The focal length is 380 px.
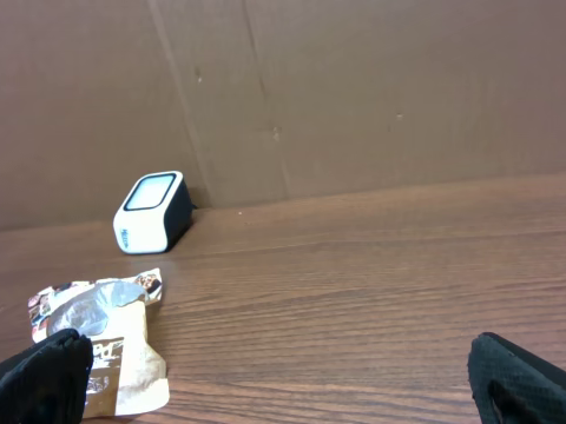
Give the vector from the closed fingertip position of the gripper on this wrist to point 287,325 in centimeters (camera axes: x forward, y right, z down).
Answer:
(28.2, 0.3, 7.8)

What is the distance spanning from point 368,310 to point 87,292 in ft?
0.974

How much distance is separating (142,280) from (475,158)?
0.498m

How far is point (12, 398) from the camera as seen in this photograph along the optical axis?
6.5 centimetres

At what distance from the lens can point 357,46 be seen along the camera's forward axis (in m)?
0.530

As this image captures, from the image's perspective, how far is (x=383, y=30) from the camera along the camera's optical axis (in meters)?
0.514

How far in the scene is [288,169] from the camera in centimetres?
63.9

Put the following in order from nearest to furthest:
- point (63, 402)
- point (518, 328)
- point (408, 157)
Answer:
point (63, 402) → point (518, 328) → point (408, 157)

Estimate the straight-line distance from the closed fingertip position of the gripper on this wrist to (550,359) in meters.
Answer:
0.283

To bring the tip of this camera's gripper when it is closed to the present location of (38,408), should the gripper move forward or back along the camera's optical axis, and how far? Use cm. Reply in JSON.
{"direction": "back", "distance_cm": 2.3}

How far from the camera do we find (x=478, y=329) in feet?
1.056

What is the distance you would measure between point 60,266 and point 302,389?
1.593 ft

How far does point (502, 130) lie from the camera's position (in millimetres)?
536

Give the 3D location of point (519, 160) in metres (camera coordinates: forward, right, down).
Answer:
(0.550, 0.346, -0.075)

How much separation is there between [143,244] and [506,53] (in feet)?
1.874

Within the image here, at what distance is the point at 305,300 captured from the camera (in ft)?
1.328

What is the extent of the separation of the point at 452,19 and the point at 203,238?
462mm

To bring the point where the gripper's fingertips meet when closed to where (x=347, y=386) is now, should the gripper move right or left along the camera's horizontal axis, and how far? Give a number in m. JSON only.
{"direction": "right", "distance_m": 0.050}

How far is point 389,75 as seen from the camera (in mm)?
539

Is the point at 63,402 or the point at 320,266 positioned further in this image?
the point at 320,266

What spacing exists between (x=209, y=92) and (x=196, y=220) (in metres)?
0.215

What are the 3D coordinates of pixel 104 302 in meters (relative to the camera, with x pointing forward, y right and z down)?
(0.398, -0.185, 0.094)

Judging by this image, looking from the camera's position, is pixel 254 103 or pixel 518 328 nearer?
pixel 518 328

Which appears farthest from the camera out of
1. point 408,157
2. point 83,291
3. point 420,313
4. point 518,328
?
point 408,157

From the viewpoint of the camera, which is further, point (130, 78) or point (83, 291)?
point (130, 78)

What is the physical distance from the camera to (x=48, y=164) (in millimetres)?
758

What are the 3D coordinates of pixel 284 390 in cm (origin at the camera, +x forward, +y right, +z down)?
(31.0, 0.2, 14.5)
